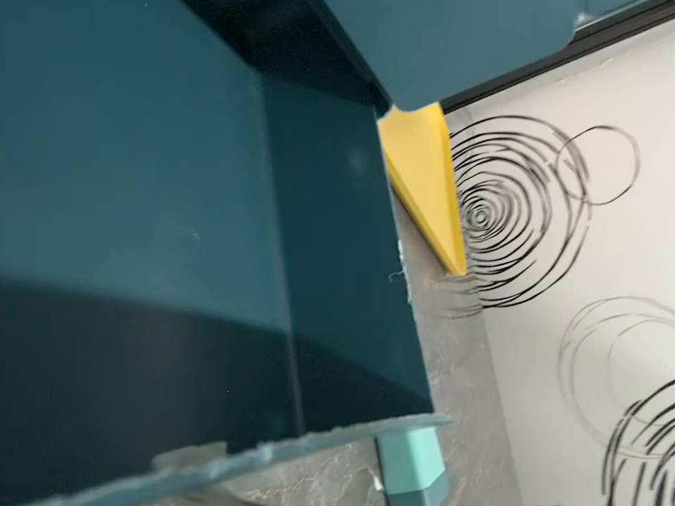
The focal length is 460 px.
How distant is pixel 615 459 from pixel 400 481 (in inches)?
19.12

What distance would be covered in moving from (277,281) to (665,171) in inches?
26.37

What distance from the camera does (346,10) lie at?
14.6 cm

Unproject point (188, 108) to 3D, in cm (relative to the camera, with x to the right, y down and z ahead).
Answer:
(-5.7, -5.2, 18.5)

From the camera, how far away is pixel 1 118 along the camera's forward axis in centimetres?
12.2

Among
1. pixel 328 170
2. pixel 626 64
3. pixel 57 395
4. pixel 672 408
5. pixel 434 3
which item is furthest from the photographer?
pixel 626 64

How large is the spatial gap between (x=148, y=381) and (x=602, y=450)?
0.647m

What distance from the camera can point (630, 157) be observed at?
0.662m

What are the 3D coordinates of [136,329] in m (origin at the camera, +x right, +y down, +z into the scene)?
(-0.059, 0.021, 0.141)

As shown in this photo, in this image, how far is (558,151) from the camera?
71.8 centimetres

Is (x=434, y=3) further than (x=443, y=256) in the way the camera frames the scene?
No

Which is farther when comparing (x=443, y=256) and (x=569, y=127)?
(x=569, y=127)

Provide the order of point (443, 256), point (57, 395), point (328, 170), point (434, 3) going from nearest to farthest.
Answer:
1. point (57, 395)
2. point (434, 3)
3. point (328, 170)
4. point (443, 256)

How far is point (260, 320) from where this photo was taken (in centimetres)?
19.3

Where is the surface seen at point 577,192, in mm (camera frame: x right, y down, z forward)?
(373, -88, 687)

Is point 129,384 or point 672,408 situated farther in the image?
point 672,408

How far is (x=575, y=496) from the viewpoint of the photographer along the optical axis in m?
0.590

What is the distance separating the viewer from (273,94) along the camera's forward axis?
22.9 cm

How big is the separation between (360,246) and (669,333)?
0.595 meters

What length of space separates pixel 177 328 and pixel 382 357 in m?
0.077

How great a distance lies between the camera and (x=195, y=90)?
192 mm

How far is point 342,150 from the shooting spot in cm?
20.5

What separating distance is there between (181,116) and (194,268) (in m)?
0.055
